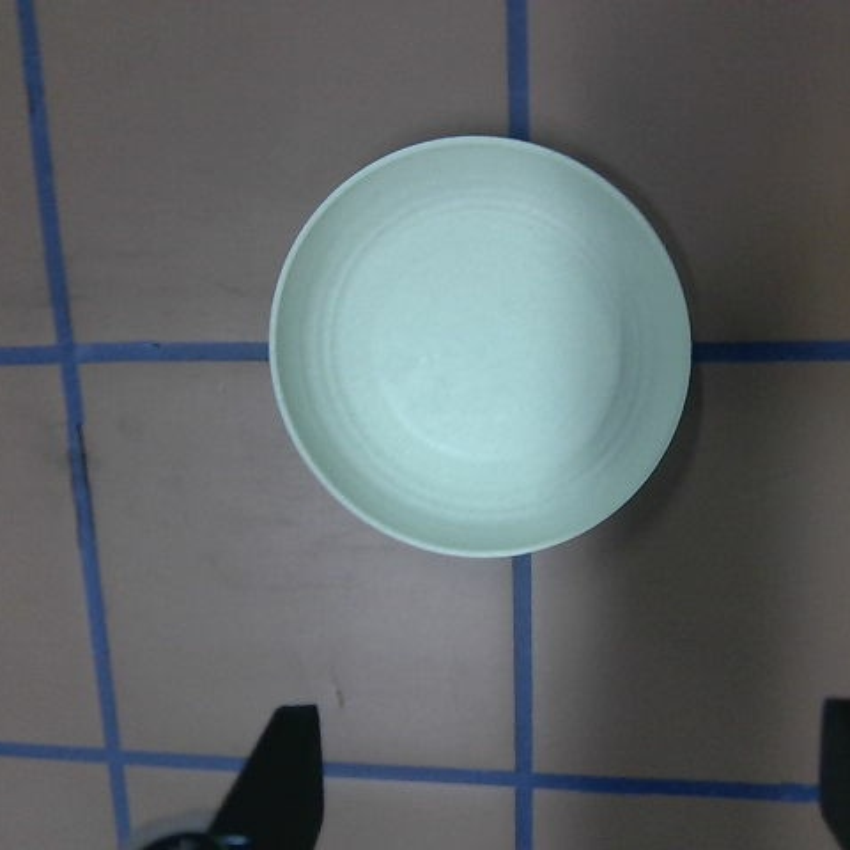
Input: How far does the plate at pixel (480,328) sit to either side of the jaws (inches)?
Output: left by 0.9 inches
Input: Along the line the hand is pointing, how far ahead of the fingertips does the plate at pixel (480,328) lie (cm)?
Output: 25.6 centimetres
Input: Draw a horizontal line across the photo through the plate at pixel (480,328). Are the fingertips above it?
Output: no
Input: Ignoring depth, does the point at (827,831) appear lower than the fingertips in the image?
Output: yes
